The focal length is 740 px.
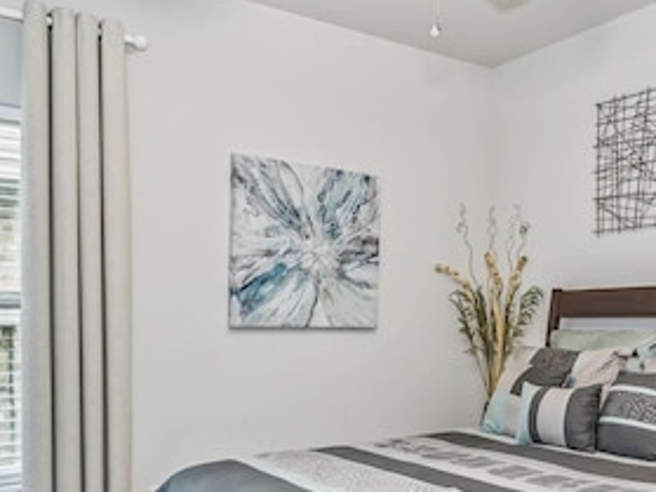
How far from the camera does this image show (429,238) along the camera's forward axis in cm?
436

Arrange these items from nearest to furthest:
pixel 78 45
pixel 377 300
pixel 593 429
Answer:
1. pixel 593 429
2. pixel 78 45
3. pixel 377 300

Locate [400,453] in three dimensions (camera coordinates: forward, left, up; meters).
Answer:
(2.88, -0.29, -0.83)

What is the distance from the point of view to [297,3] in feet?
12.8

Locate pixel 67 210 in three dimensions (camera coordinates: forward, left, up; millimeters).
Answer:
(3216, 1019, 125)

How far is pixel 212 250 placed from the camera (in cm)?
369

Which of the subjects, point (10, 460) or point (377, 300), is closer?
point (10, 460)

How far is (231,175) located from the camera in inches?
148

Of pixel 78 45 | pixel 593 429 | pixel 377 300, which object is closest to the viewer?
pixel 593 429

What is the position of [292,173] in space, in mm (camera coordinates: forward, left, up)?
(3925, 157, 361)

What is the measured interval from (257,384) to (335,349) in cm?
48

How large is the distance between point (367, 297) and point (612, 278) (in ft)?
4.35

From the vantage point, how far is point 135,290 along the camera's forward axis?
349 centimetres

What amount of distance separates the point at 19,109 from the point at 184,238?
2.71ft

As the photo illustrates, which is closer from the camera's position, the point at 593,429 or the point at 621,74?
the point at 593,429

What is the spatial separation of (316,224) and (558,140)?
147cm

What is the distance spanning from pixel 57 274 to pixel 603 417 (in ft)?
7.42

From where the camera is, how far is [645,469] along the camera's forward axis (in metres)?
2.38

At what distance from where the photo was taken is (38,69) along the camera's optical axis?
3.25 meters

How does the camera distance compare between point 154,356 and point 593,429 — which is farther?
point 154,356

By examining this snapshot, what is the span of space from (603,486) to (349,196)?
2276mm

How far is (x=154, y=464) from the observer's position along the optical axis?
344cm

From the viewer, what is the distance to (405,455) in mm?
2822
